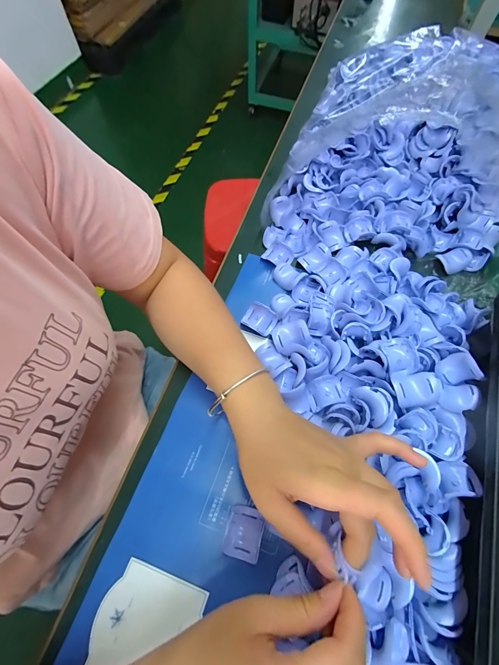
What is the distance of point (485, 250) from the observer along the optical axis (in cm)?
38.0

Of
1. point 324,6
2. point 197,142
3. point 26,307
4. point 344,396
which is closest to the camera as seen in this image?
point 26,307

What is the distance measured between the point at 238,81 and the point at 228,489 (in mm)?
2327

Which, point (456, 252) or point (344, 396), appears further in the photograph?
point (456, 252)

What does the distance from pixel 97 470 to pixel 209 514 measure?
0.16m

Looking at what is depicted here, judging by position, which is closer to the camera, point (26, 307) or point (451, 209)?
point (26, 307)

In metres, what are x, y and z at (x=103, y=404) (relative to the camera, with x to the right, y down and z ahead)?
(-0.171, 0.084, 0.378)

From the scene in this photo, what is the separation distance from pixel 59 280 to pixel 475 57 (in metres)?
0.60

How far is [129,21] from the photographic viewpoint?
1944 millimetres

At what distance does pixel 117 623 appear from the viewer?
25.7 centimetres

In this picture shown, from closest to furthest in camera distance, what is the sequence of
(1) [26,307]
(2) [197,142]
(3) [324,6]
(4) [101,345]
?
(1) [26,307], (4) [101,345], (3) [324,6], (2) [197,142]

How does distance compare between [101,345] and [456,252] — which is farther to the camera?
[456,252]

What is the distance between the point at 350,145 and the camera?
17.20 inches

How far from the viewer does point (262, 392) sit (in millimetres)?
260

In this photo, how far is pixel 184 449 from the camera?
0.31 meters

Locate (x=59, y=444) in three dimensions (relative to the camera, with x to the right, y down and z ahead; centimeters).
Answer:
(-14.0, 8.2, 24.0)

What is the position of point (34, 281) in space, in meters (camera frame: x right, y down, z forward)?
(-0.137, -0.033, 0.202)

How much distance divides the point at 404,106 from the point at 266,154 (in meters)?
1.37

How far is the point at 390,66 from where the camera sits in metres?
0.42

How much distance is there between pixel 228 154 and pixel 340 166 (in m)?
1.46

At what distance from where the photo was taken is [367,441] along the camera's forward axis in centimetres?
23.6

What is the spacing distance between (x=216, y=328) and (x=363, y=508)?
0.19 meters

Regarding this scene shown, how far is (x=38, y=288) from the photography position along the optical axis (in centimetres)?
20.5
